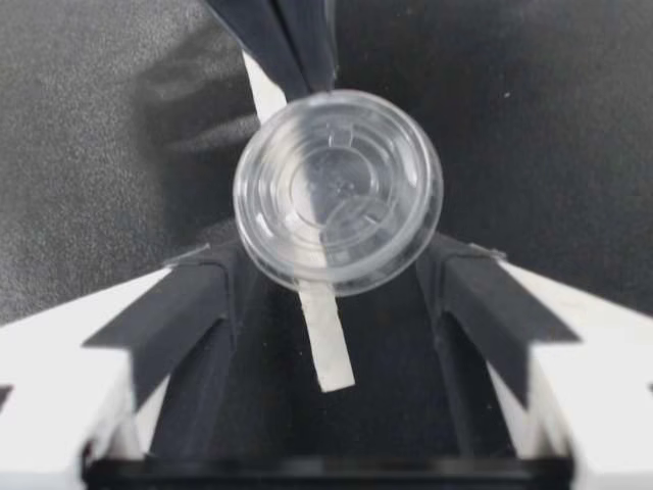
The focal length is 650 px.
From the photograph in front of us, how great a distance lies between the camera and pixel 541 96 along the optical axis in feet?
0.54

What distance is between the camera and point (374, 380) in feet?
0.50

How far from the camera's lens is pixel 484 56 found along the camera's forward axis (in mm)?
172

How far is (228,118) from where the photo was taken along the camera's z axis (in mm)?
182

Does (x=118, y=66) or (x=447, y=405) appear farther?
(x=118, y=66)

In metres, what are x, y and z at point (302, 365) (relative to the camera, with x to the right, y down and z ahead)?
(-0.005, 0.027, 0.157)

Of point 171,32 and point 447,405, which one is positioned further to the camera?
point 171,32

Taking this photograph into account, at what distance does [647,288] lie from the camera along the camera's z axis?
146mm

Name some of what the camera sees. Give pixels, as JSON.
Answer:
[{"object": "lid", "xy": [337, 188]}]

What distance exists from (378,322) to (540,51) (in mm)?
83

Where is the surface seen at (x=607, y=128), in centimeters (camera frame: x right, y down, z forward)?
(7.0, -3.1, 15.9)

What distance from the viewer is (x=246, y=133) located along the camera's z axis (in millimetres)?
180

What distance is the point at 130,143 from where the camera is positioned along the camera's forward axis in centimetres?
18.8

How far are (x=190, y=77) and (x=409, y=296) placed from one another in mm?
92

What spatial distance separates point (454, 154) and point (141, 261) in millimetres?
88

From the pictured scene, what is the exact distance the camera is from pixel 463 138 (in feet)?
0.55

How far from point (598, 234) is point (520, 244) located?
0.02m
